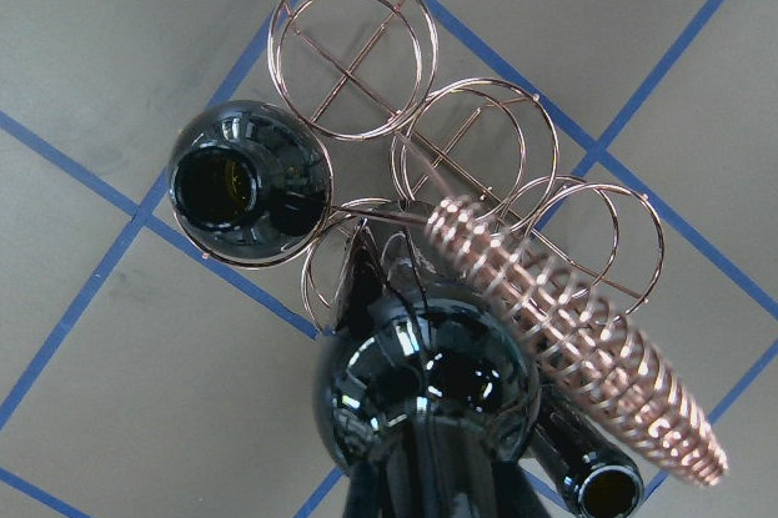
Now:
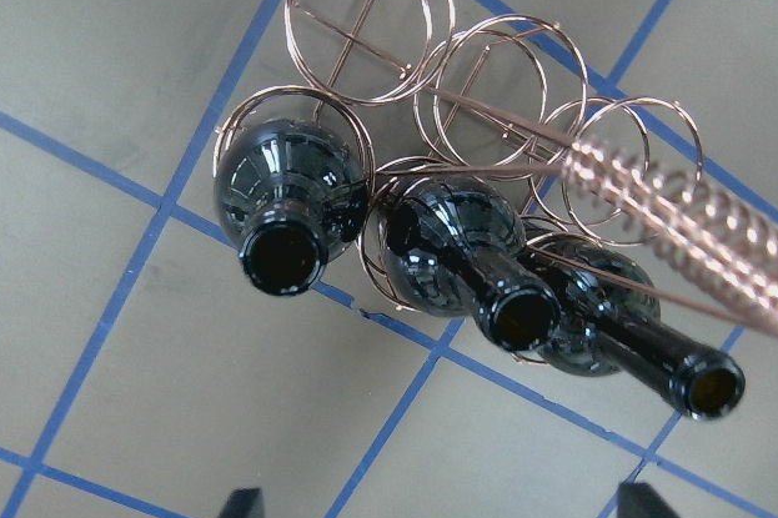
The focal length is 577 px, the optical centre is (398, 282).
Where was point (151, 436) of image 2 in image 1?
[96, 444]
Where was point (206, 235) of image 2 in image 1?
[177, 248]
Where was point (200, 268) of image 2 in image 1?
[167, 282]
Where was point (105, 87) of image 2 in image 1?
[96, 94]
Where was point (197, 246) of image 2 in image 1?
[167, 259]
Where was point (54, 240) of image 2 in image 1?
[26, 235]
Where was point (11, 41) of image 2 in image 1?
[12, 39]
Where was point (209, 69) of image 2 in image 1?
[200, 87]
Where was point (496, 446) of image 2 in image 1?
hidden
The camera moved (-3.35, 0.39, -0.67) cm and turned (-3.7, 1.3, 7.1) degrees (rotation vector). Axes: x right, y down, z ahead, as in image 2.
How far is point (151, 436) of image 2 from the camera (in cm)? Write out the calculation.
Same point in image 1: (96, 444)
Lens distortion: small
With the camera's turn undone = (96, 444) rotated by (3.7, -1.3, -7.1) degrees = (105, 443)
Parallax in x = 105 − 151 = -46 px
Pixels from centre = 105 − 398 = -293 px
Depth = (focal length × move right − pixels from centre × move ahead) ÷ parallax = (577 × (-3.35) − (-293) × (-0.67)) ÷ (-46) = (-1932.95 − 196.31) ÷ (-46) = -2129.26 ÷ (-46) = 46.3 cm
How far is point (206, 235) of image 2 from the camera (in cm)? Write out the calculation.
Same point in image 1: (177, 248)
Lens distortion: small
With the camera's turn undone = (177, 248) rotated by (3.7, -1.3, -7.1) degrees = (156, 239)
Parallax in x = 156 − 206 = -50 px
Pixels from centre = 156 − 398 = -242 px
Depth = (focal length × move right − pixels from centre × move ahead) ÷ parallax = (577 × (-3.35) − (-242) × (-0.67)) ÷ (-50) = (-1932.95 − 162.14) ÷ (-50) = -2095.09 ÷ (-50) = 41.9 cm
